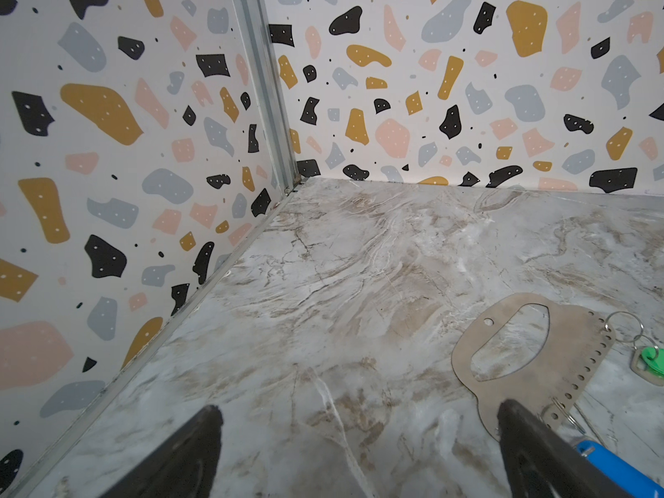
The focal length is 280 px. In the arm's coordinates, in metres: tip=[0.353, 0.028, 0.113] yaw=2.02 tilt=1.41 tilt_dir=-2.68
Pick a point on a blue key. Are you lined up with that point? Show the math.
Blue key: pixel (619, 470)
Spot straight below the gripper: below the picture
Error right in the picture ≈ 0.147 m
Error up in the picture ≈ 0.015 m
Picture right, in the arm's axes = (cos(yaw), sin(yaw)) = (cos(2.02), sin(2.02)) = (-0.434, 0.901)
Picture up, in the arm's axes = (-sin(yaw), cos(yaw)) = (-0.901, -0.434)
Move = error right · picture right + error up · picture up = 0.147 · (-0.434, 0.901) + 0.015 · (-0.901, -0.434) = (-0.077, 0.126) m
Target = tip + move = (0.353, 0.028) + (-0.077, 0.126) = (0.276, 0.154) m
Length of the move = √((-0.077)² + 0.126²) = 0.148 m
Lined up (within 0.02 m)? 0.148 ≥ 0.02, so no
